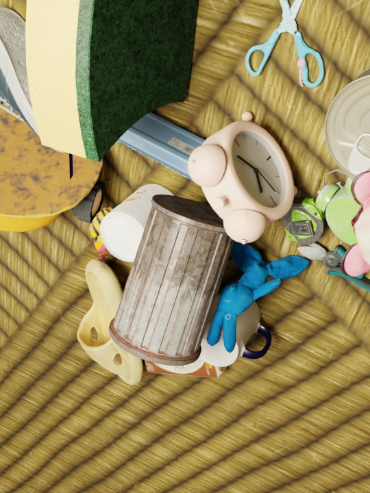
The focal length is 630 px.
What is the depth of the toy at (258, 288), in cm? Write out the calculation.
Edges: (257, 250), (228, 352)
Physical size across the view ≈ 14.8 cm
Size in pixels = √((257 − 228)² + (352 − 250)²) = 106 px
Distance = focal length × physical size ÷ size in pixels = 630 × 14.8 ÷ 106 = 88.0 cm
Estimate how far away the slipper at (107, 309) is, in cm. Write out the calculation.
Edges: (94, 259), (129, 384)
Physical size across the view ≈ 21.9 cm
Size in pixels = √((129 − 94)² + (384 − 259)²) = 130 px
Distance = focal length × physical size ÷ size in pixels = 630 × 21.9 ÷ 130 = 106.1 cm
